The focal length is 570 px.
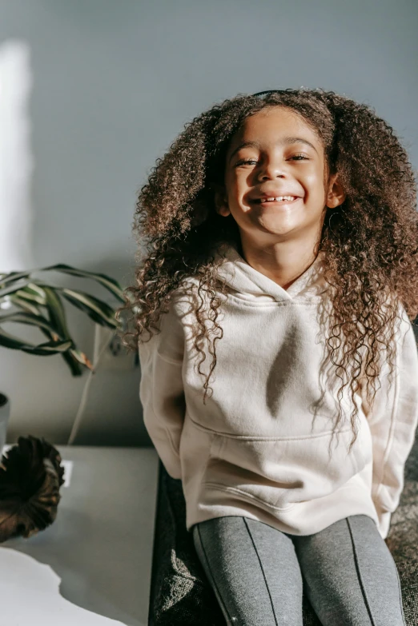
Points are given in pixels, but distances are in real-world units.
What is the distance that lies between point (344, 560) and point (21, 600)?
0.43 m

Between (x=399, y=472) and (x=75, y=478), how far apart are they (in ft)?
1.87

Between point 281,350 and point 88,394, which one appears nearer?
point 281,350

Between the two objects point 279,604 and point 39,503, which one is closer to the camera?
point 279,604

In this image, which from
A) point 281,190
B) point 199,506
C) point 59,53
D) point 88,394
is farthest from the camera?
point 88,394

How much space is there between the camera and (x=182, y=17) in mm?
948

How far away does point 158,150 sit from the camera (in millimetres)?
1014

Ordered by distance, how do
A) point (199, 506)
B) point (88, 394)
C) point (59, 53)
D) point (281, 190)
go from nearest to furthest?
point (281, 190) → point (199, 506) → point (59, 53) → point (88, 394)

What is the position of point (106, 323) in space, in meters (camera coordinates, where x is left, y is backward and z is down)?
(0.18, -0.99, 0.02)

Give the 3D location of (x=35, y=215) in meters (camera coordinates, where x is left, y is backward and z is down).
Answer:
(0.32, -1.05, -0.18)

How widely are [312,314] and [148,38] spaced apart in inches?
22.5

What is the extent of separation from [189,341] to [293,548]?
31 cm

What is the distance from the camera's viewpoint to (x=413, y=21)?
36.7 inches

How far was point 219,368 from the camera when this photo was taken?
757 millimetres

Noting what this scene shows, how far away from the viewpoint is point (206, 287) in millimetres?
743

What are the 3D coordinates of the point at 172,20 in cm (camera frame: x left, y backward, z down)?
(6, -95, -49)

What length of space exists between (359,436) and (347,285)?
0.21 metres

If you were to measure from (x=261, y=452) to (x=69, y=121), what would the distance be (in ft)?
2.17

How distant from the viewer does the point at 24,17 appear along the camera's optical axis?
3.14ft

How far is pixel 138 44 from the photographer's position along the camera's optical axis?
962mm

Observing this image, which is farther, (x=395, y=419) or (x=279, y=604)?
(x=395, y=419)

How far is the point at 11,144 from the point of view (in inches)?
40.1

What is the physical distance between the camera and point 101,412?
1.20 metres
